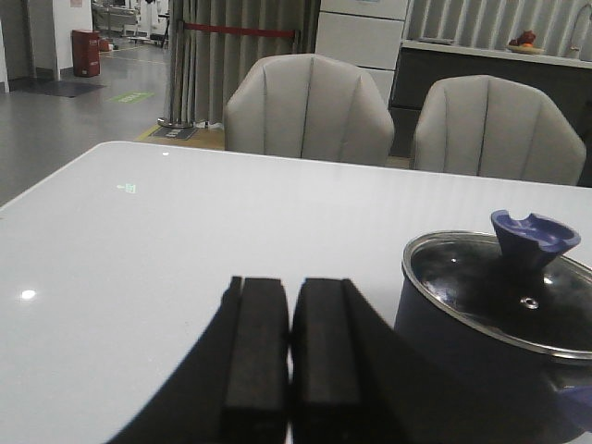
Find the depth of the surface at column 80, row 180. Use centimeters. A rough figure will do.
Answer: 68 centimeters
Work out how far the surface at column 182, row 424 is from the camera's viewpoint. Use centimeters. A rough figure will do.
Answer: 6 centimeters
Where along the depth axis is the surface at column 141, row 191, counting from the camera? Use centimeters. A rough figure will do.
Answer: 67 centimeters
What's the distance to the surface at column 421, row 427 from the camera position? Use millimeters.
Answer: 60 millimeters
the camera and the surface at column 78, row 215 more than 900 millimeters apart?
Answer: No
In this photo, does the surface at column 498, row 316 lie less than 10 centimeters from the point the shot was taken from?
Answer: No
